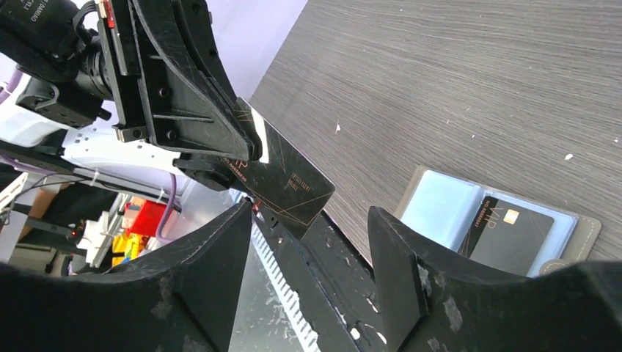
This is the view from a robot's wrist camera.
I need the distance from the fingertips to the holder near (451, 209). [centimetres] Number only.
19.6
